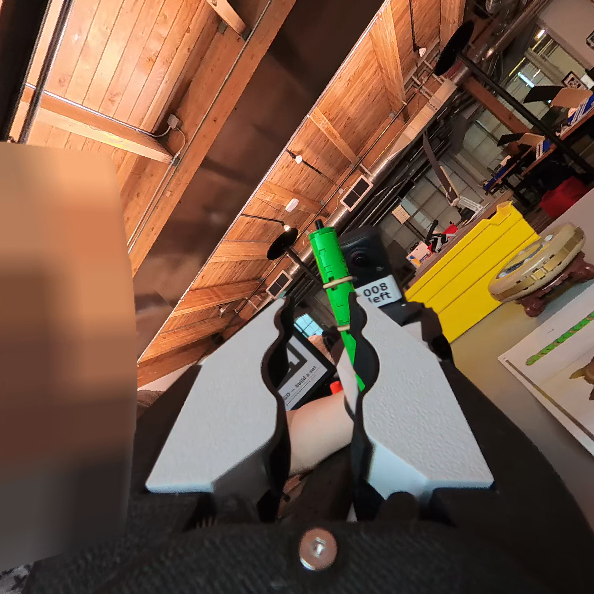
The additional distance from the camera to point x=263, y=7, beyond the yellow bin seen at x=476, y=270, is 244.1 cm.
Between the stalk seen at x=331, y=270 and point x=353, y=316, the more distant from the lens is the stalk seen at x=331, y=270.
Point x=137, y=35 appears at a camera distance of 266.1 cm.
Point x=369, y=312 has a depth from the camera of 11.6 cm.
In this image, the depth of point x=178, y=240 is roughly 358.8 cm.
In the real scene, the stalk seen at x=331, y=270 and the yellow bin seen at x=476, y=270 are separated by 36.3 cm, point to point.
